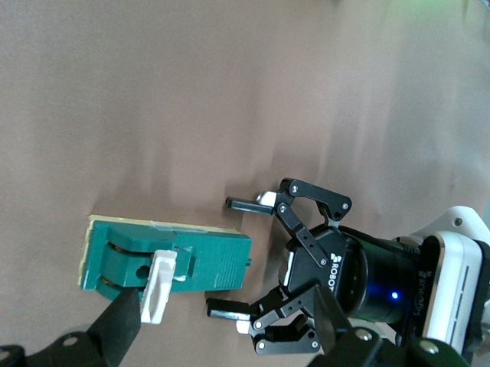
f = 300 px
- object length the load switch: 0.043 meters
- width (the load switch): 0.014 meters
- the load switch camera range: 0.174 meters
